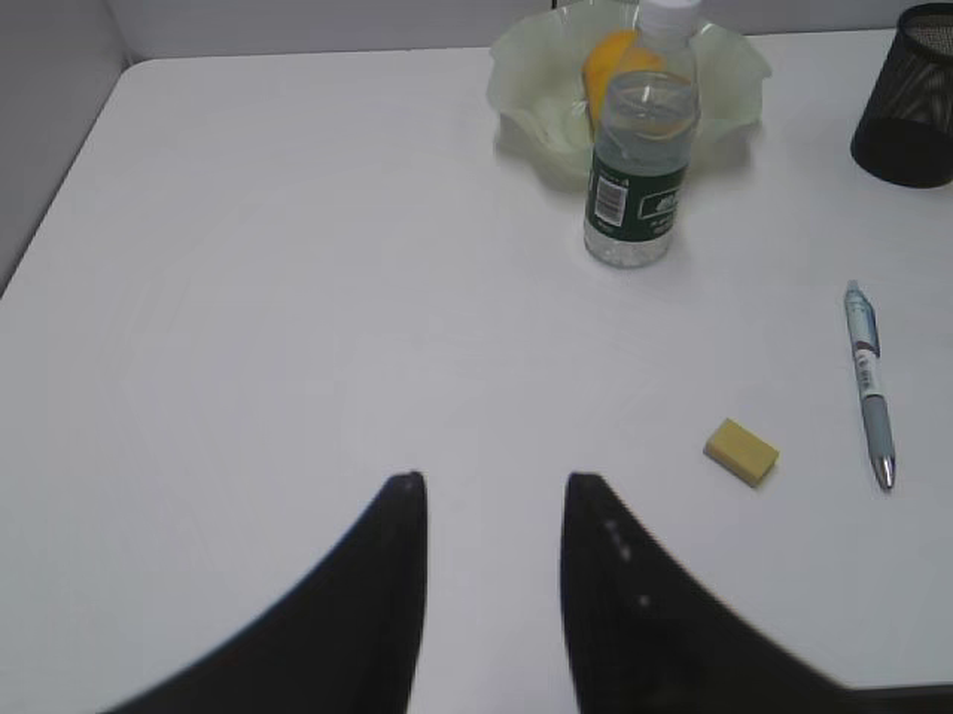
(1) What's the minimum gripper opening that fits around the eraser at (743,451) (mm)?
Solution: Looks like 23 mm.
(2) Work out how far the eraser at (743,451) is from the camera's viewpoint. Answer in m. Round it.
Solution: I'd estimate 0.38 m.
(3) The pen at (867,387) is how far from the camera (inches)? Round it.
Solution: Roughly 16 in.
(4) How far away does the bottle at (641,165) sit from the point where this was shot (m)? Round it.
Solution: 0.43 m, roughly.
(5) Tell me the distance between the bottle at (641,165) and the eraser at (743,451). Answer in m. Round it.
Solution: Close to 0.17 m.
